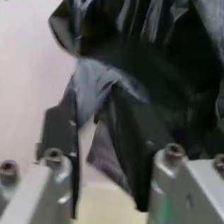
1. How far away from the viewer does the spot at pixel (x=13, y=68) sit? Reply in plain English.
From the look of it, the spot at pixel (x=13, y=68) is 57.4 cm from the camera.
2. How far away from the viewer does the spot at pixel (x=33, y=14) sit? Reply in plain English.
From the look of it, the spot at pixel (x=33, y=14) is 50.4 cm from the camera.
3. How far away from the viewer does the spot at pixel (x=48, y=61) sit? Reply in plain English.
From the look of it, the spot at pixel (x=48, y=61) is 53.9 cm from the camera.
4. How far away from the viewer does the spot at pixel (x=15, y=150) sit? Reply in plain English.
From the look of it, the spot at pixel (x=15, y=150) is 68.4 cm from the camera.
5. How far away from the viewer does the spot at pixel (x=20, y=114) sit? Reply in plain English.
From the look of it, the spot at pixel (x=20, y=114) is 62.5 cm from the camera.
